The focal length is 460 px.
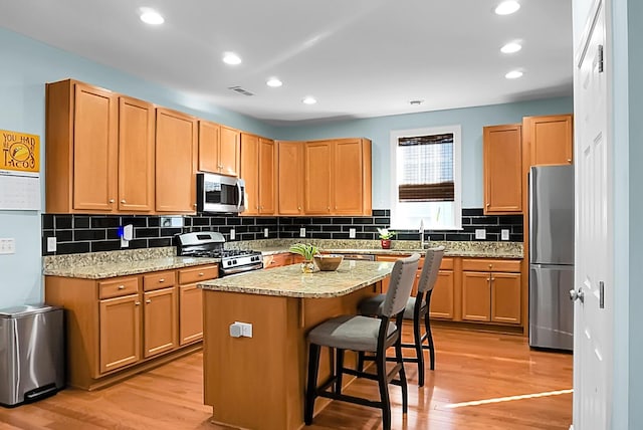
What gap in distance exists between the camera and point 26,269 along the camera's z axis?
3.47 metres

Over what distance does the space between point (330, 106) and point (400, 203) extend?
1.55m

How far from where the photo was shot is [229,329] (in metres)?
2.72

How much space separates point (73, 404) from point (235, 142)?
318cm

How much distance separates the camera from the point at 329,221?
6.48m

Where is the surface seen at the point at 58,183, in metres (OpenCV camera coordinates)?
(-2.02, -0.24, 3.53)

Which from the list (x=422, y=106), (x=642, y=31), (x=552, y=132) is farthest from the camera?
(x=422, y=106)

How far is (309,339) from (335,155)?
12.0 ft

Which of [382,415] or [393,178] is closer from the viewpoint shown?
[382,415]

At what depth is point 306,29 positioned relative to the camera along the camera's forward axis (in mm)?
3307

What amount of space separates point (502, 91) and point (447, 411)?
343cm

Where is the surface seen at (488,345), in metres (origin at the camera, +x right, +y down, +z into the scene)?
(1.67, 1.30, 4.58)

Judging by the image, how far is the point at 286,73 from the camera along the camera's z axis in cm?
429

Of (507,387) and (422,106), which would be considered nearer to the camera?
(507,387)

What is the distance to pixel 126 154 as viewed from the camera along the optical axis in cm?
395

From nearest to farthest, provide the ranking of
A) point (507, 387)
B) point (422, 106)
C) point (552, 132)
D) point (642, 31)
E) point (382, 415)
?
point (642, 31)
point (382, 415)
point (507, 387)
point (552, 132)
point (422, 106)

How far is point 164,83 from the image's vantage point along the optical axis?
4.61m

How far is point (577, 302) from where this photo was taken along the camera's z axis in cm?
225

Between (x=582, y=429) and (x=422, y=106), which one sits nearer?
(x=582, y=429)

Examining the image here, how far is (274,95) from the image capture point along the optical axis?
507 cm

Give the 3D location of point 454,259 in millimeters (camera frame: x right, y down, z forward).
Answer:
(1492, 501, 5148)

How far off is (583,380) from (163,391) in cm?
273

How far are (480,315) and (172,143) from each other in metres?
3.71
